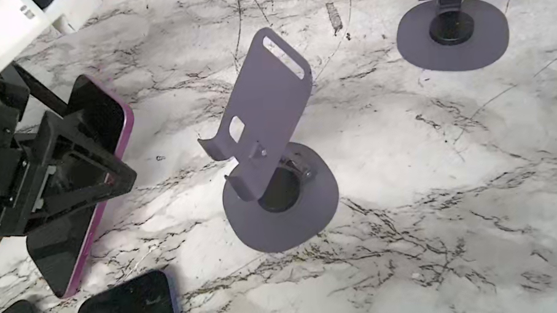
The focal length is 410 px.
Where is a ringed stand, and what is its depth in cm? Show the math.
Position in the image: (269, 172)
Endpoints: (244, 60), (287, 249)
Size in the image = sqrt((287 - 244)^2 + (249 - 60)^2) = 194 px
Physical size: about 12.5 cm
Distance = focal length * physical size / size in the image = 410 * 12.5 / 194 = 26.4 cm
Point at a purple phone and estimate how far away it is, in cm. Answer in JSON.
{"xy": [60, 242], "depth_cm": 29.8}
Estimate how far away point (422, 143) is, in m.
0.30
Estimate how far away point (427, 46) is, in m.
0.35
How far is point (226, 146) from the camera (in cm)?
27.4
